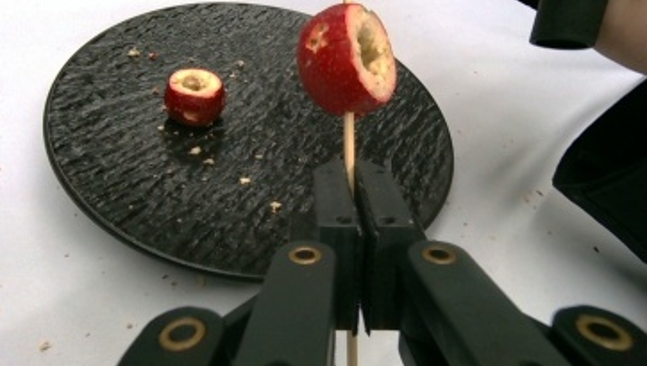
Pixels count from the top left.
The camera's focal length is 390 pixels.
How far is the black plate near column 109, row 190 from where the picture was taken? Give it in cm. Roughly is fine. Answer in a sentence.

Looking through the camera, the black plate near column 109, row 190 is about 15 centimeters away.

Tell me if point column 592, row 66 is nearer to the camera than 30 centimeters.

No.

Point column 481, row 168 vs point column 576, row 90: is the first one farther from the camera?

No.

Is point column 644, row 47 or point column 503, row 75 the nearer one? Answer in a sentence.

The nearer to the camera, of point column 644, row 47 and point column 503, row 75, is point column 644, row 47.

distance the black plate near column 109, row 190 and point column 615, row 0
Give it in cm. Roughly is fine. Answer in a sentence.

From the black plate near column 109, row 190 to point column 615, row 0 it is 21 centimeters.

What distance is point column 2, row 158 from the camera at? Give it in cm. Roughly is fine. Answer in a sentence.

The estimated depth of point column 2, row 158 from the camera is 17 centimeters.

